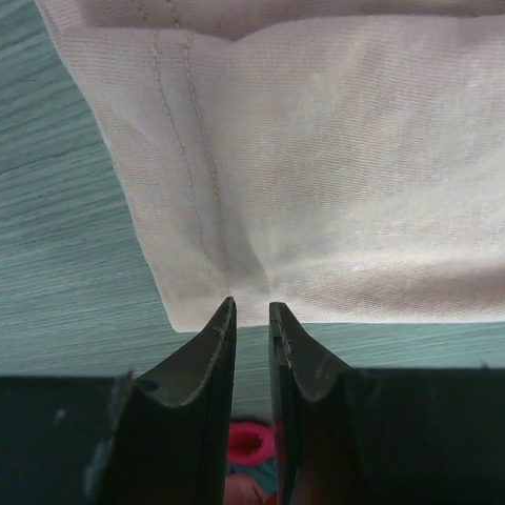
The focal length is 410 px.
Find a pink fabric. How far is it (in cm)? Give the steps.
Position in the image: (249, 439)
Endpoints: (250, 422), (250, 465)
Size in pixels = 465 − 422 = 43 px
True size ≈ 2.6 cm
Distance = focal length × true size ÷ size in pixels = 410 × 2.6 ÷ 43 = 24.8 cm
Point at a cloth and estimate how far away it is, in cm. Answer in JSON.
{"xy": [350, 160], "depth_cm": 10.9}
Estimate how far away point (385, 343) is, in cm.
19.3
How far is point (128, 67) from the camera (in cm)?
9.2
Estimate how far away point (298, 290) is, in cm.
15.2
